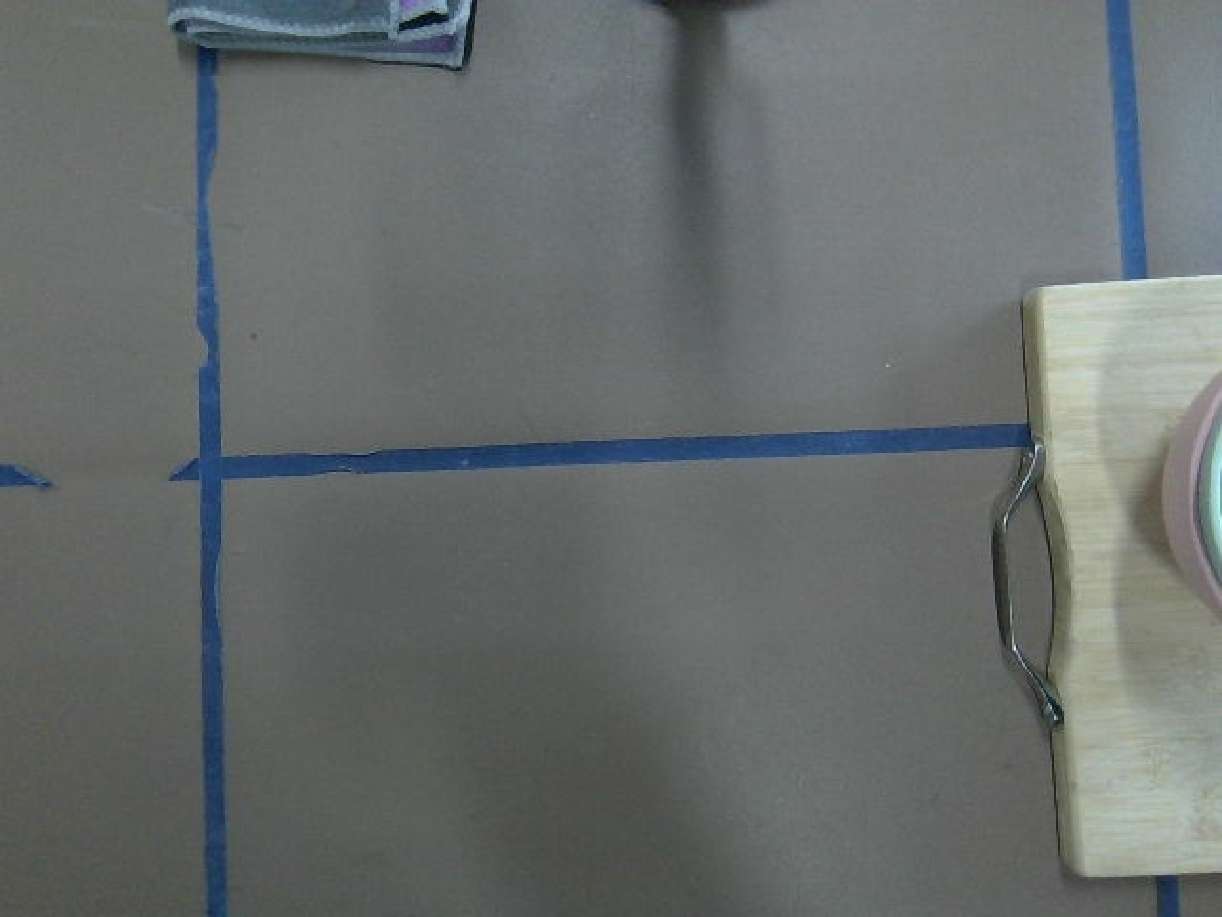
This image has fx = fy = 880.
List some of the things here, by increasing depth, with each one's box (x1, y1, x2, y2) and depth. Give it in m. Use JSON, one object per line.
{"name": "pink bowl", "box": [1161, 373, 1222, 615], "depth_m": 0.309}
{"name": "wooden cutting board", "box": [1023, 277, 1222, 877], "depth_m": 0.358}

